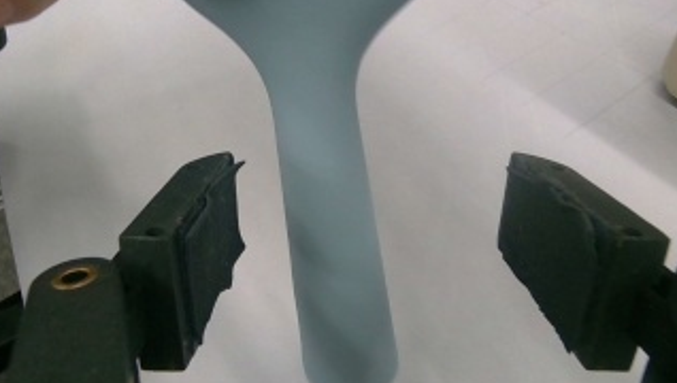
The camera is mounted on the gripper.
The image puts the spot at (473, 26) at a depth of 0.311 metres.
The nearer to the camera, of the spot at (254, 292) and the spot at (216, 37), is the spot at (254, 292).
As far as I can tell, the spot at (571, 103) is 0.258 metres from the camera.
Of the spot at (560, 81) and the spot at (644, 181), the one sitting further away is the spot at (560, 81).
